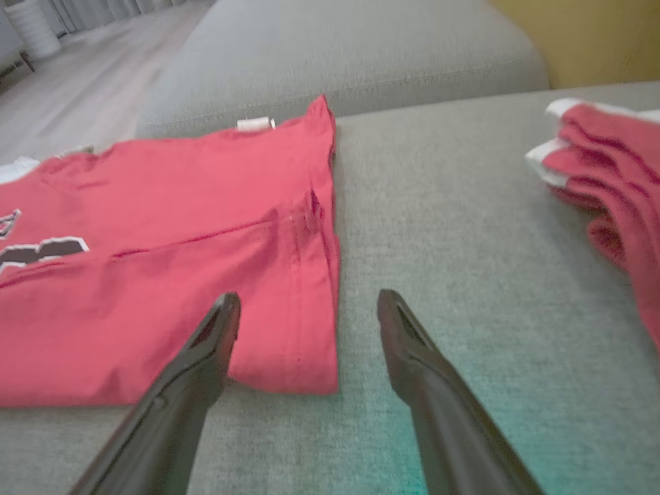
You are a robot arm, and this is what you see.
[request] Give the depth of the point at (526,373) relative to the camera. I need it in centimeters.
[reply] Maybe 11.5 centimetres.
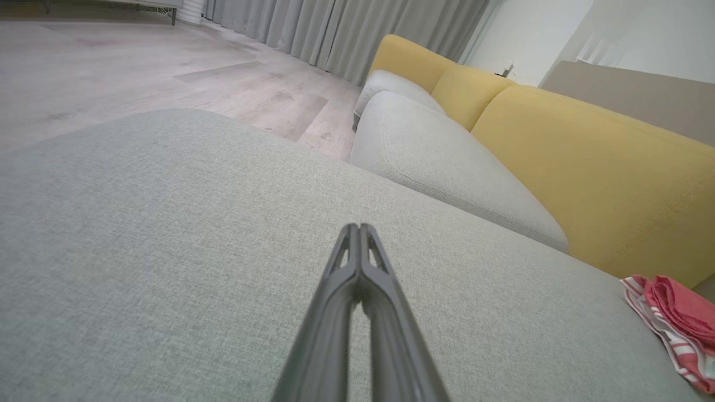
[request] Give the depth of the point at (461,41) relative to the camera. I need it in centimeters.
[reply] Maybe 316.2 centimetres.
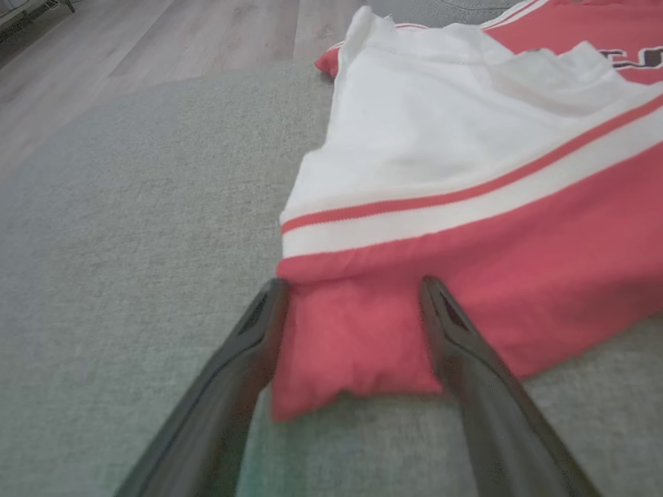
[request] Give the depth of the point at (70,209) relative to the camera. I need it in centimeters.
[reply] Maybe 17.3 centimetres.
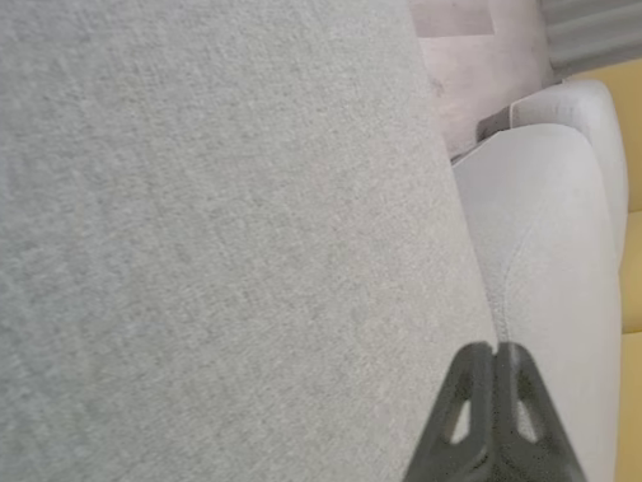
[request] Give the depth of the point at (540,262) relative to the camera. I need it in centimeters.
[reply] Maybe 72.0 centimetres.
